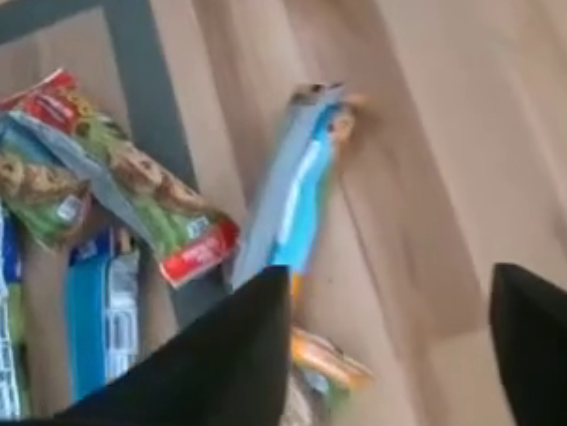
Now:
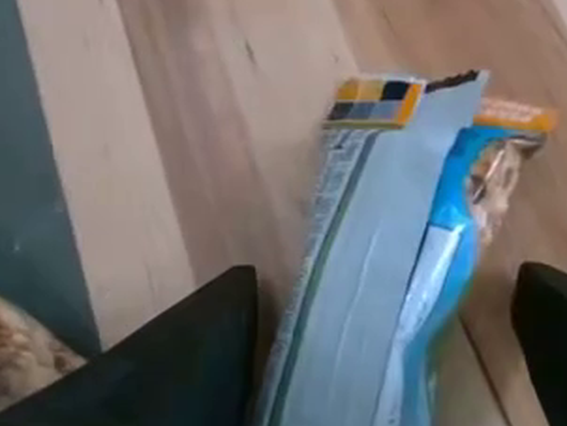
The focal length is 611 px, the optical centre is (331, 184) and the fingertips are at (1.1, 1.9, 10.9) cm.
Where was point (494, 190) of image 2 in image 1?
[338, 129]
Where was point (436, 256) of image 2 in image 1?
[312, 151]
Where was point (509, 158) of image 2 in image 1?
[345, 116]
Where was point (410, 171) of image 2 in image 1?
[308, 120]
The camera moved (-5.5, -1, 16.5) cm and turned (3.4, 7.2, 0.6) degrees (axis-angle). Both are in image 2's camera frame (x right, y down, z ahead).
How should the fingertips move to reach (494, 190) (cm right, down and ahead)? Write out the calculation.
Same point in image 1: (338, 129)
Lens distortion: small
Without the rotation = (338, 129) rotated by (-3.4, -7.2, -0.6) degrees = (261, 166)
Disparity in x = 261 - 494 = -233 px
Pixels from centre = 261 - 331 = -70 px
Depth = (focal length * move right - pixels from centre * move ahead) / disparity = (611 * (-5.5) - (-70) * 16.5) / (-233) = (-3360.5 - (-1155)) / (-233) = -2205.5 / (-233) = 9.5 cm
Right of the camera = (x - centre x) * depth / focal length = (494 - 331) * 9.5 / 611 = 2.5 cm
Down from the camera = (y - centre y) * depth / focal length = (190 - 184) * 9.5 / 611 = 0.1 cm
From the fingertips = (right, down, depth) - fingertips = (2.5, 0.1, 9.5) - (1.1, 1.9, 10.9) = (1.4, -1.8, -1.4) cm
Would the fingertips close on that exact spot? no
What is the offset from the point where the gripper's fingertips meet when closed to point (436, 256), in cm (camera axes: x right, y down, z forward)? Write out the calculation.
Same point in image 1: (312, 151)
Lens distortion: small
Without the rotation = (312, 151) rotated by (-3.4, -7.2, -0.6) degrees = (234, 188)
Disparity in x = 234 - 436 = -202 px
Pixels from centre = 234 - 331 = -97 px
Depth = (focal length * move right - pixels from centre * move ahead) / disparity = (611 * (-5.5) - (-97) * 16.5) / (-202) = (-3360.5 - (-1600.5)) / (-202) = -1760 / (-202) = 8.7 cm
Right of the camera = (x - centre x) * depth / focal length = (436 - 331) * 8.7 / 611 = 1.5 cm
Down from the camera = (y - centre y) * depth / focal length = (256 - 184) * 8.7 / 611 = 1.0 cm
From the fingertips = (right, down, depth) - fingertips = (1.5, 1.0, 8.7) - (1.1, 1.9, 10.9) = (0.4, -0.9, -2.2) cm
Would the fingertips close on that exact spot? maybe
